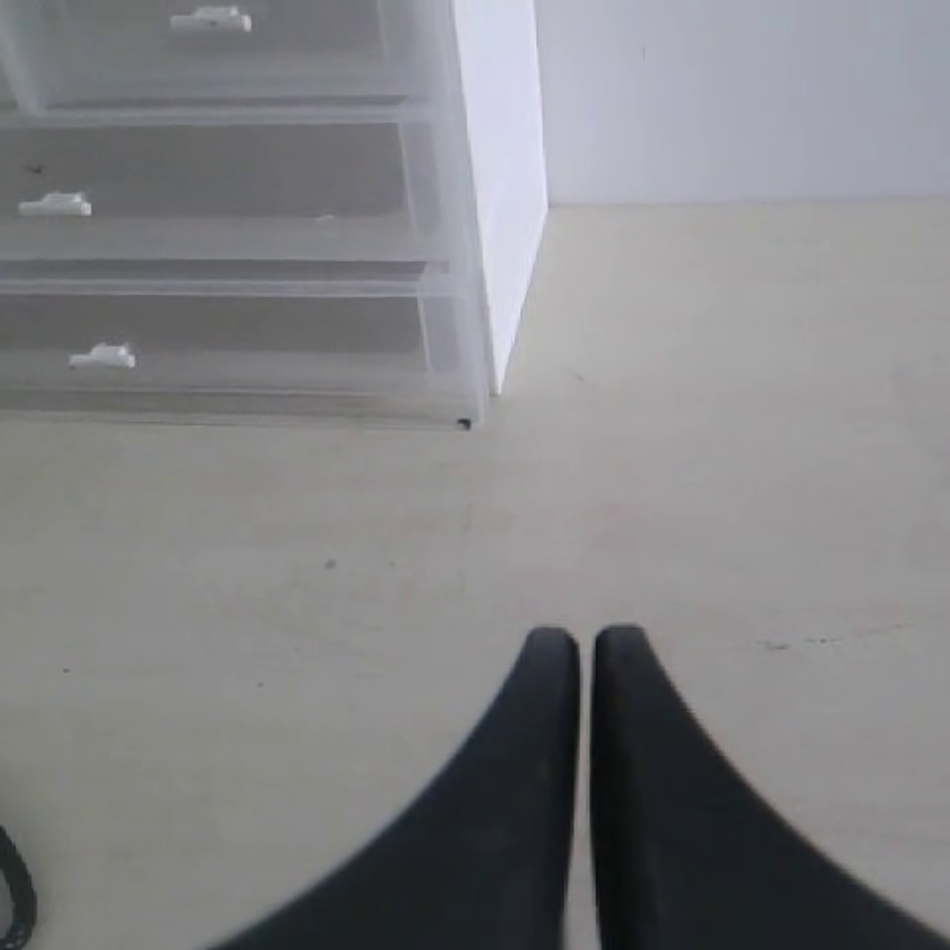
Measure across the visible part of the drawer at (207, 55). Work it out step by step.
Real size ≈ 15.9 cm
Endpoints: (16, 55), (418, 55)
Apparent size = 418 - 16 = 402 px
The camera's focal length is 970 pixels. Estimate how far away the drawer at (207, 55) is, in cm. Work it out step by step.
Distance from the camera = focal length * real size / apparent size = 970 * 15.9 / 402 = 38.4 cm
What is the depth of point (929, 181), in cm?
64.4
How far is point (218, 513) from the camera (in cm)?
41.7
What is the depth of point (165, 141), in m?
0.406
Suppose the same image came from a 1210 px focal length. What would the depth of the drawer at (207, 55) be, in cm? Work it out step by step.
Distance from the camera = focal length * real size / apparent size = 1210 * 15.9 / 402 = 47.9 cm
